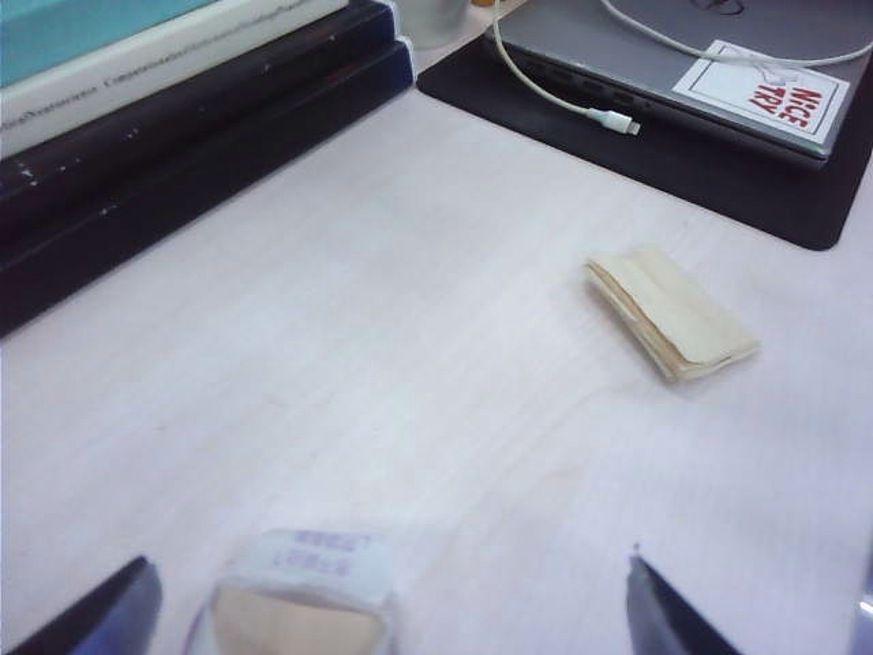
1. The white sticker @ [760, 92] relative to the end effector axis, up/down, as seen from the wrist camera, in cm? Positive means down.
-2.1
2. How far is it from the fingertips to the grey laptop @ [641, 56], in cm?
40.2
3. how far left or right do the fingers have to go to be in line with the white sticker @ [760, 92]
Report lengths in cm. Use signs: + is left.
-19.9
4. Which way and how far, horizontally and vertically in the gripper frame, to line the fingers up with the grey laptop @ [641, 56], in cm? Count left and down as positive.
-13.2, -3.8
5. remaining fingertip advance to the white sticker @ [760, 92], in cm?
34.5
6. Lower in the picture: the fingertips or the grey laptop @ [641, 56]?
the fingertips
